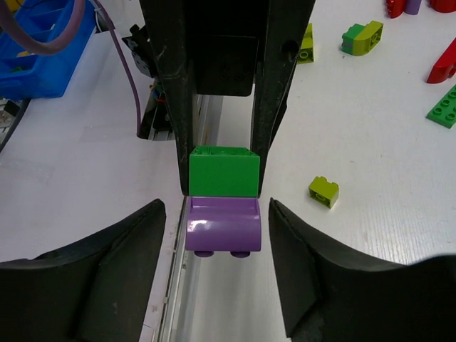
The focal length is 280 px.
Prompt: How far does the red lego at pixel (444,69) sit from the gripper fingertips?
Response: Roughly 402 millimeters

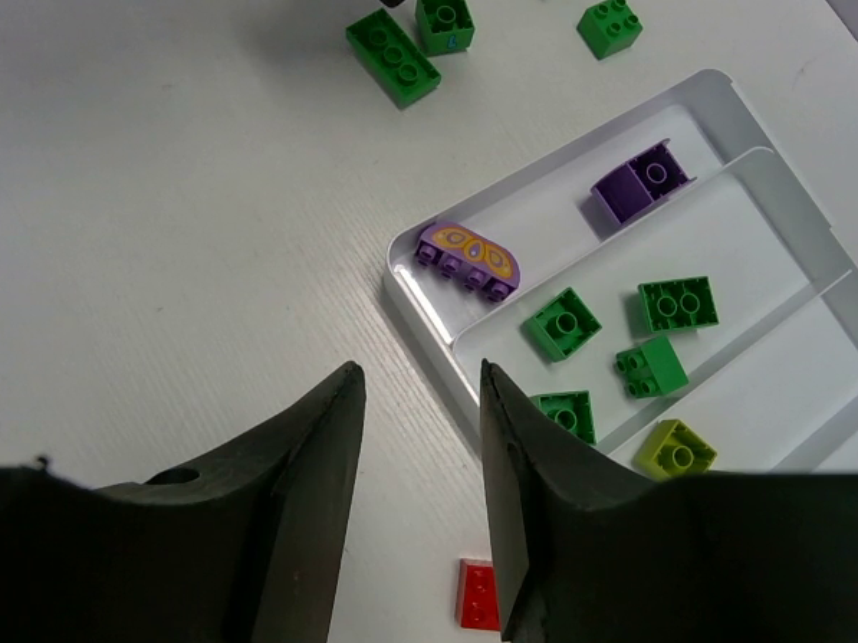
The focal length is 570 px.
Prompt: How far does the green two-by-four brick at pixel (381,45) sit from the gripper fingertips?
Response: Roughly 295 millimeters

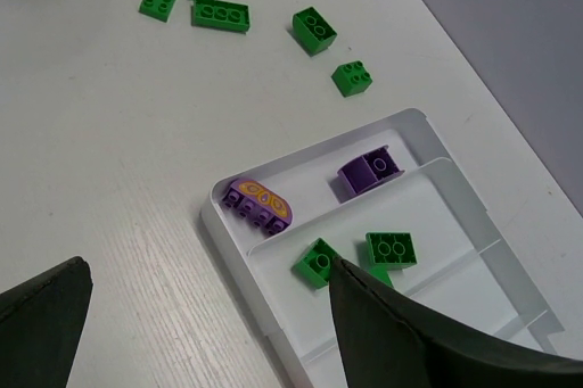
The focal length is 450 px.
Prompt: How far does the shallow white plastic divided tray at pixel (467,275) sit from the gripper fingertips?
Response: Roughly 406 millimeters

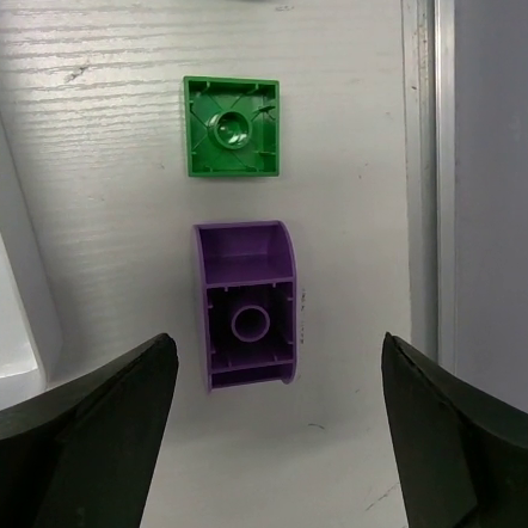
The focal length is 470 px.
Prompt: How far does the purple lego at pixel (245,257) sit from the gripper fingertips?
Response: Roughly 40 millimeters

